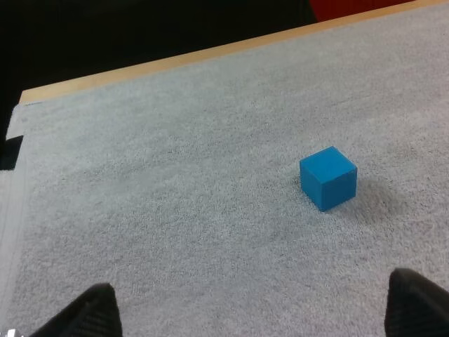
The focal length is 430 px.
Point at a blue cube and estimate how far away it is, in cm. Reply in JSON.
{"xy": [327, 175], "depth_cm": 39.9}
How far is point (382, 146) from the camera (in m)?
0.475
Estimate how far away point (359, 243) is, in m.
0.386
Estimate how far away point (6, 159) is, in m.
0.560
